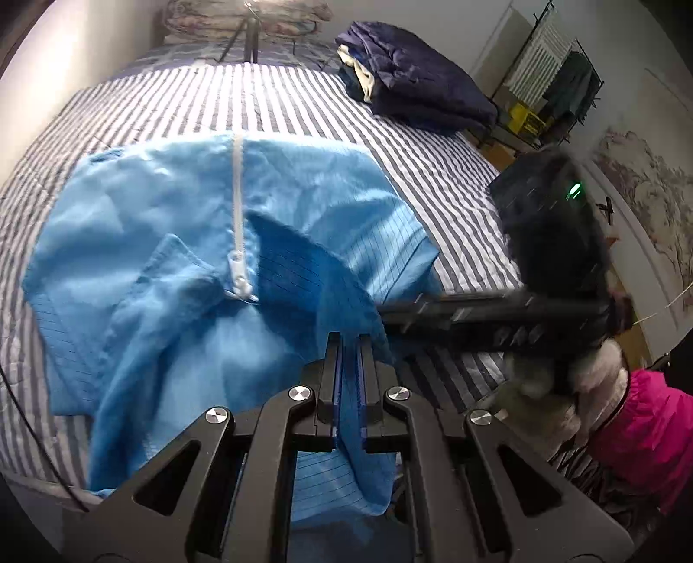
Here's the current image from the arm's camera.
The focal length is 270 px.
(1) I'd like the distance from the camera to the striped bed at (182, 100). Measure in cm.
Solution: 31.7 cm.
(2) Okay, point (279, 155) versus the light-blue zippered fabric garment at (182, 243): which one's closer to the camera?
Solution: The light-blue zippered fabric garment at (182, 243).
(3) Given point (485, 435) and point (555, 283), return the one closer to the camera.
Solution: Point (485, 435).
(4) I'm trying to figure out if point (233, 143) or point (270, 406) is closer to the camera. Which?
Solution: Point (270, 406).
